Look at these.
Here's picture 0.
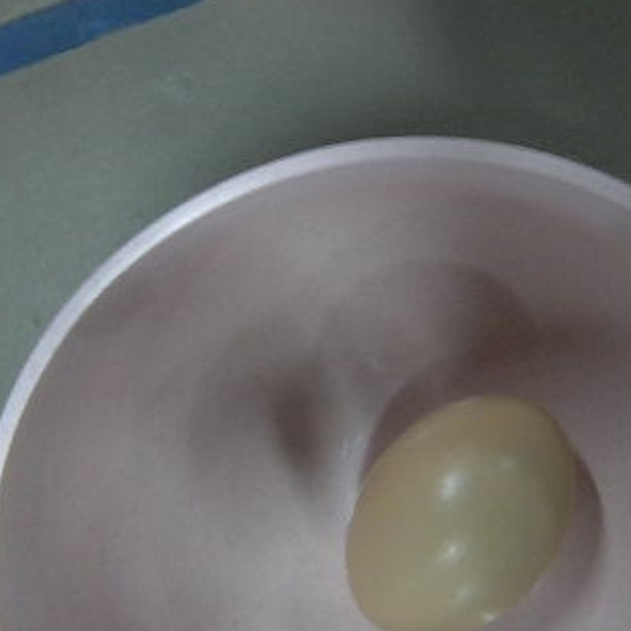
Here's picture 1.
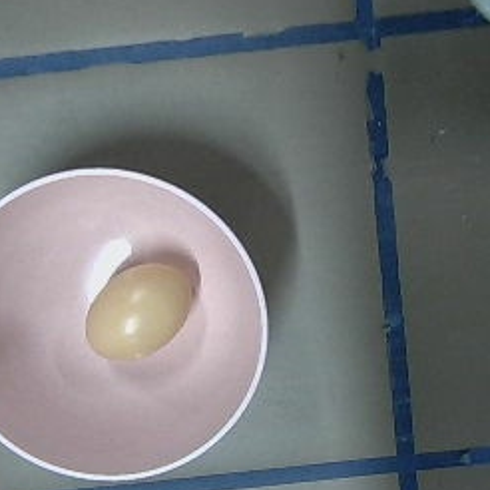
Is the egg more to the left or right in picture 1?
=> left
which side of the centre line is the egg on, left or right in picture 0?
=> right
